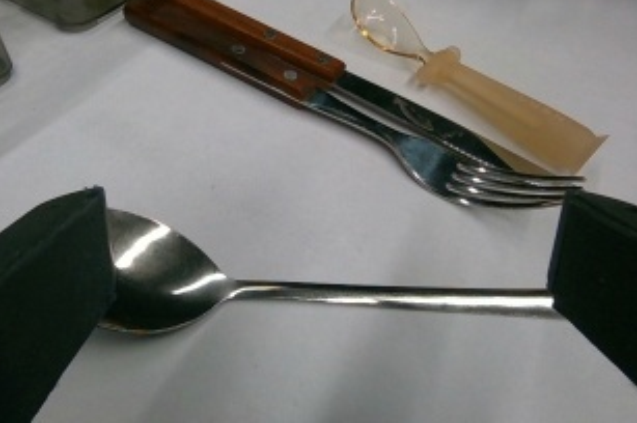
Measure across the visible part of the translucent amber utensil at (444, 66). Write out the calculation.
Real span ≈ 13.2 cm
Opposite edges: (352, 6), (586, 159)
Apparent span = √((586 - 352)² + (159 - 6)²) = 280 px
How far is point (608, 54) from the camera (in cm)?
24.8
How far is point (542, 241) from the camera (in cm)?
16.2
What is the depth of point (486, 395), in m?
0.13
